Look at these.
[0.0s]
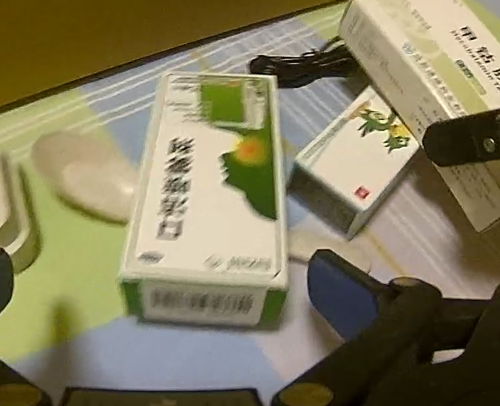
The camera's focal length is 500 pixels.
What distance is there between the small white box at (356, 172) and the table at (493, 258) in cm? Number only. 8.6
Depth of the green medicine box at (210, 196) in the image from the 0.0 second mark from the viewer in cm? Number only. 18.1
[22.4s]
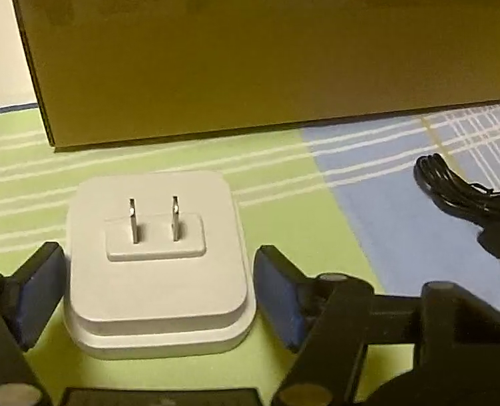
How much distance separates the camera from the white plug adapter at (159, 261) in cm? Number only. 14.9
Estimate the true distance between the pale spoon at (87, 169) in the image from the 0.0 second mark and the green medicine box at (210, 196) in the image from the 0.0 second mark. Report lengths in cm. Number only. 6.9
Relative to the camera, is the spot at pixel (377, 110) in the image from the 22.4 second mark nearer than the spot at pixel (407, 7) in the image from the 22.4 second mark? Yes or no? No.
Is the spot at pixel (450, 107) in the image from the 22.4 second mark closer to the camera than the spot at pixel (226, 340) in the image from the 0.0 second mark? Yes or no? No.
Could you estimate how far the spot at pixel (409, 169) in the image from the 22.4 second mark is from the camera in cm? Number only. 22.6
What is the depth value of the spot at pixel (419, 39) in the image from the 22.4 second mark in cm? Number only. 19.4
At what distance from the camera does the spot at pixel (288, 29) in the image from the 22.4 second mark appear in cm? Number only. 17.1
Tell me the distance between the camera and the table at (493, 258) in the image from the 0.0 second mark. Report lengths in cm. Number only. 21.9
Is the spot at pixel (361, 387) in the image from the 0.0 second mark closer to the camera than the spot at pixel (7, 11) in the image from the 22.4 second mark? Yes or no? Yes.
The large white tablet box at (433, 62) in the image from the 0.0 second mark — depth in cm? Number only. 20.9
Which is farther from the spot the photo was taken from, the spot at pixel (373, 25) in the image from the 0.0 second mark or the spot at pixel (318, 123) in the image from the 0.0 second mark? spot at pixel (318, 123) in the image from the 0.0 second mark
